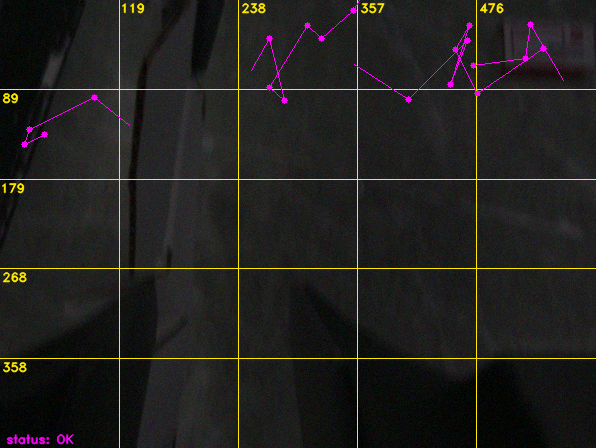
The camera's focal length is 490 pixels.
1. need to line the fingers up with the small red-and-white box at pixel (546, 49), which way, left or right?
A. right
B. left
A. right
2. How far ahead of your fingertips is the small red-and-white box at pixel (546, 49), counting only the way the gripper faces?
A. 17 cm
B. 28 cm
B. 28 cm
